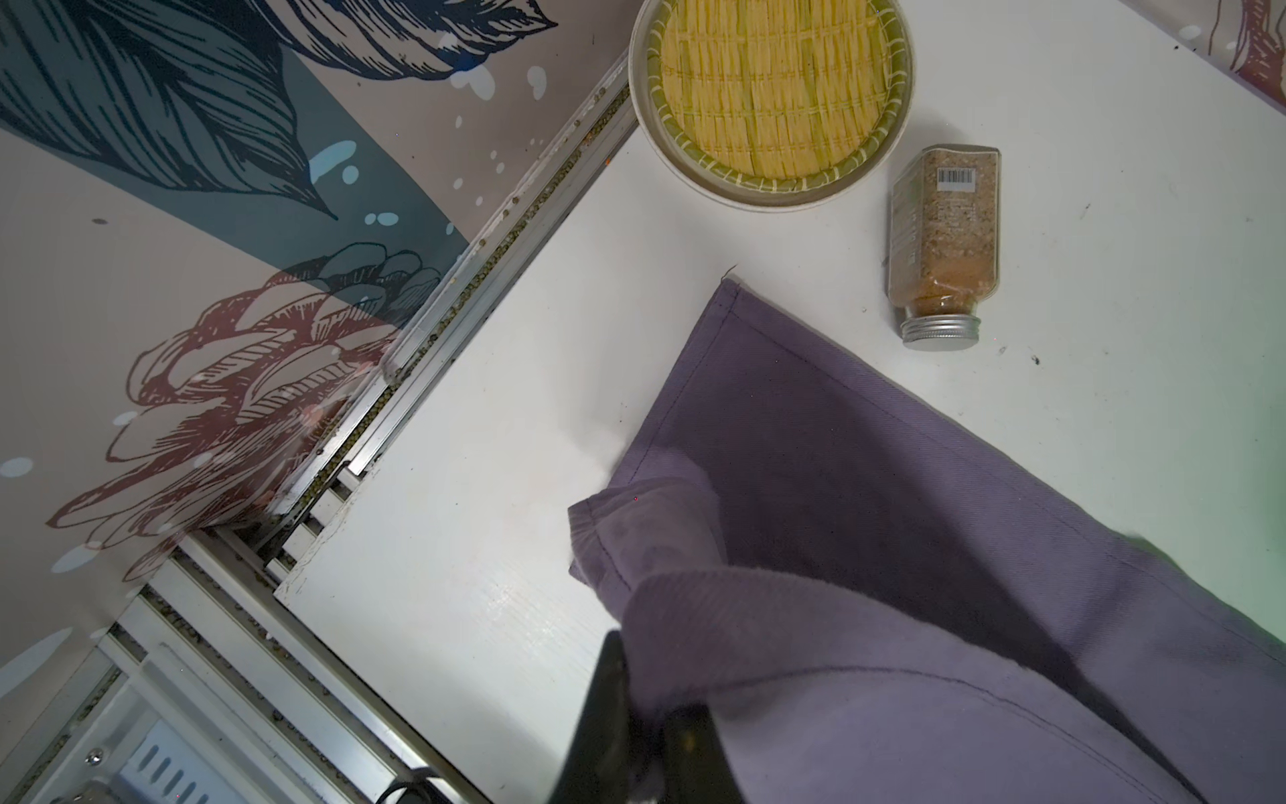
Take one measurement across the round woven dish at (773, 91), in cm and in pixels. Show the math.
True size ≈ 18.8 cm
Edge pixels: (633, 104), (909, 104)
Apparent size = 909 − 633 = 276 px
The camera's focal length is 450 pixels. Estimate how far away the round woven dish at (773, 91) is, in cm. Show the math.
Depth = focal length × true size ÷ apparent size = 450 × 18.8 ÷ 276 = 30.7 cm
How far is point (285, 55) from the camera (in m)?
0.192
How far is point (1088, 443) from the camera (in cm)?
31.0
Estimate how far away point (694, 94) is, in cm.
31.9
